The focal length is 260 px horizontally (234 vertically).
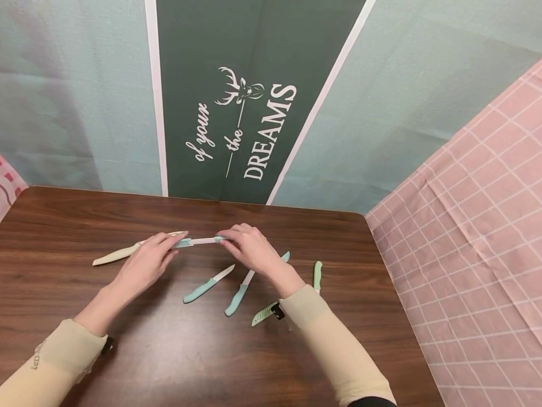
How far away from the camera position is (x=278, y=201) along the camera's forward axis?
0.804m

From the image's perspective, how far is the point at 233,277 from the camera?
0.621 metres

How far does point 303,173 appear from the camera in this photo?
28.10 inches

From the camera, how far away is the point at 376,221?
0.869 metres

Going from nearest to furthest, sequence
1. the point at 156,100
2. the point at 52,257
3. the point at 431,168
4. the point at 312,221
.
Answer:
the point at 156,100 → the point at 52,257 → the point at 431,168 → the point at 312,221

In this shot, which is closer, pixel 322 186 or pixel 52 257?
pixel 52 257

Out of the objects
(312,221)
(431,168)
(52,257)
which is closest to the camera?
(52,257)

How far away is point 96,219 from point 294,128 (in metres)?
0.542

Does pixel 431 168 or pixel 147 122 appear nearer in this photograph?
pixel 147 122

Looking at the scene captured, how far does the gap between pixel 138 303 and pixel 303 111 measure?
0.571 m

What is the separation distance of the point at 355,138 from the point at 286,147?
0.531ft

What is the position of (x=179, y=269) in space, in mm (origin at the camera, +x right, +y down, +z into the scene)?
(-217, 174, 599)

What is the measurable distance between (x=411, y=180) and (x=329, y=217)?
25.1 cm

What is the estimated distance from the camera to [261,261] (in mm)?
468

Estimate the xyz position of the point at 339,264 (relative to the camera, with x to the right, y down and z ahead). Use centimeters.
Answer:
(18.8, 18.6, 73.8)

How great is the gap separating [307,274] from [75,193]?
666 mm

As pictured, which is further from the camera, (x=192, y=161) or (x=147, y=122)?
(x=192, y=161)

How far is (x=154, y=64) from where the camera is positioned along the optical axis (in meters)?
0.421

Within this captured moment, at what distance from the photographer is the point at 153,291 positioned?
0.552 metres

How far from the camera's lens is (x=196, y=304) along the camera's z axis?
562mm

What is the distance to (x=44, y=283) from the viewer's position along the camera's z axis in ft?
1.622

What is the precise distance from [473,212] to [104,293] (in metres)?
0.730

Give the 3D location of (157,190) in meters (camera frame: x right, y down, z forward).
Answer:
(-0.314, -0.040, 0.695)
